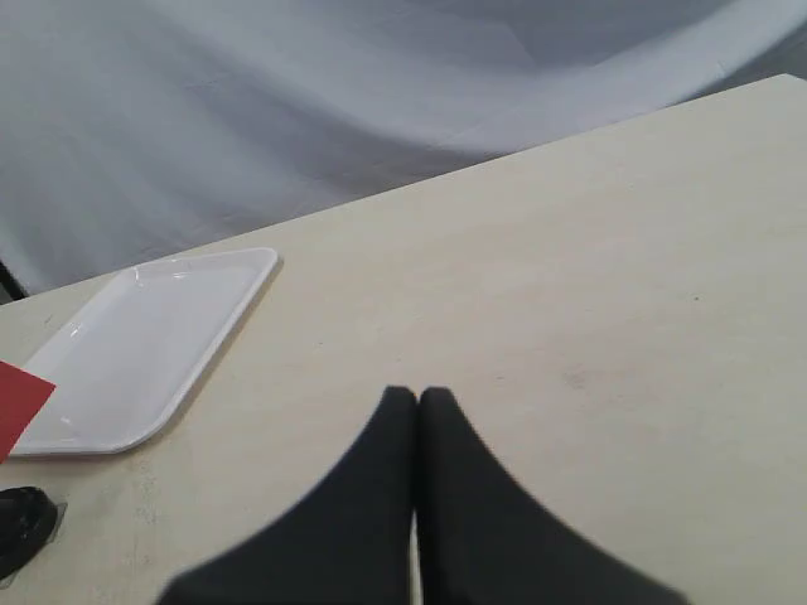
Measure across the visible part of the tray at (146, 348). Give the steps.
True span ~ 27.5 cm
Edge pixels: (33, 457), (241, 249)
Apparent span = sqrt((241 - 33)**2 + (457 - 249)**2) = 294 px
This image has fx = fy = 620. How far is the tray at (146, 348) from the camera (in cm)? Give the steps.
Depth = focal length * true span / apparent span = 620 * 27.5 / 294 = 58.0 cm
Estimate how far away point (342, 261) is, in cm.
59.6
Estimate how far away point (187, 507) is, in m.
0.38
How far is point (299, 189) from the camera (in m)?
1.24
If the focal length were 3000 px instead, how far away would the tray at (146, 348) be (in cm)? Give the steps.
Depth = focal length * true span / apparent span = 3000 * 27.5 / 294 = 280.6 cm
